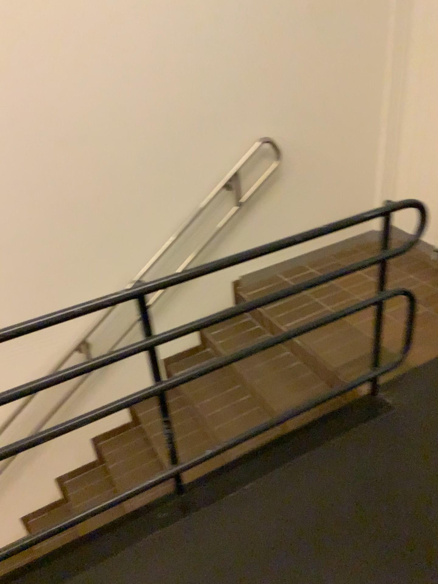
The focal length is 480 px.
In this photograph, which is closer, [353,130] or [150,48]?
[150,48]

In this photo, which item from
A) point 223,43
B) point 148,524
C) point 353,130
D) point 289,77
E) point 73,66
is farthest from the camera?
point 353,130

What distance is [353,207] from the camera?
3.23 meters

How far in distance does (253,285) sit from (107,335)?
0.94m

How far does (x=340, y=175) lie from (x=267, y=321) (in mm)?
1091

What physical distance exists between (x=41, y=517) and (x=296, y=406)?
202 centimetres

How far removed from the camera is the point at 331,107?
2.86m

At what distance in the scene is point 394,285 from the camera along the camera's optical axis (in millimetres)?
2908

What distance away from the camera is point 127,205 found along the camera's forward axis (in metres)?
2.53

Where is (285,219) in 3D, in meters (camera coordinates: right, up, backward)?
(0.42, 0.42, -3.03)

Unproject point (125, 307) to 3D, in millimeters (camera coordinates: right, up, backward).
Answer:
(-527, -127, -2746)

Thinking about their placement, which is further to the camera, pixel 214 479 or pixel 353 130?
pixel 353 130

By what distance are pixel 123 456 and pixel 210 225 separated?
149 cm

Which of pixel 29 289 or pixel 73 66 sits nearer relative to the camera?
pixel 73 66

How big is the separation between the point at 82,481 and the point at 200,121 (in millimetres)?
2276

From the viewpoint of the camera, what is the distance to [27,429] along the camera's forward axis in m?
2.63

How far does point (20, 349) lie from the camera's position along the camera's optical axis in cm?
256

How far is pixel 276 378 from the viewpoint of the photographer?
258cm

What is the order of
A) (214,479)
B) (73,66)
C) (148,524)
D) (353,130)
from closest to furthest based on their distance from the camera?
1. (148,524)
2. (214,479)
3. (73,66)
4. (353,130)

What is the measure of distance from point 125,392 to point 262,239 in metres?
1.26

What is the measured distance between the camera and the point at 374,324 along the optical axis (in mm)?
2273

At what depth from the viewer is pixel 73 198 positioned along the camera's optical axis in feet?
7.78

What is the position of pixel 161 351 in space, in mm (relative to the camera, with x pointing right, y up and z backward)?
(-348, -408, -3000)
